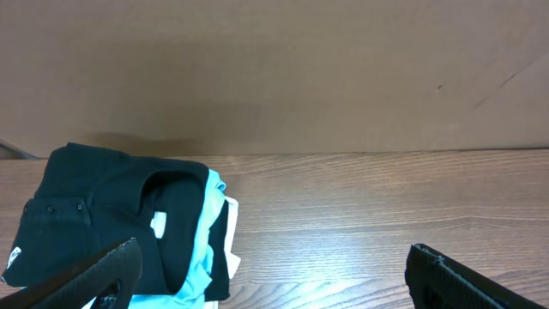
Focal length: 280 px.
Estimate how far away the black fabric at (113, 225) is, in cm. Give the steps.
Real size: about 19.9 cm
Edge pixels: (23, 212), (193, 237)
Size in pixels = sqrt((193 - 23)^2 + (237 - 212)^2) = 172 px
Distance from the camera = focal length * real size / size in pixels = 280 * 19.9 / 172 = 32.4 cm
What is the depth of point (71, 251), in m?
0.317
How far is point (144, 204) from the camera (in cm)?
34.4
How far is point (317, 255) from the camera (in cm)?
50.4
